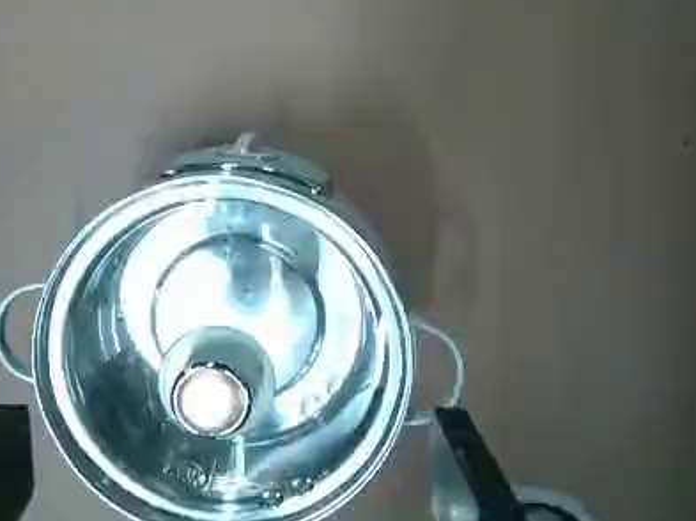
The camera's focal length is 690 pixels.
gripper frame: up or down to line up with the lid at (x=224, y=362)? down
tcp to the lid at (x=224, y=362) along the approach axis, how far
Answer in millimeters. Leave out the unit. 240
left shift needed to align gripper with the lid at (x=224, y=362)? yes
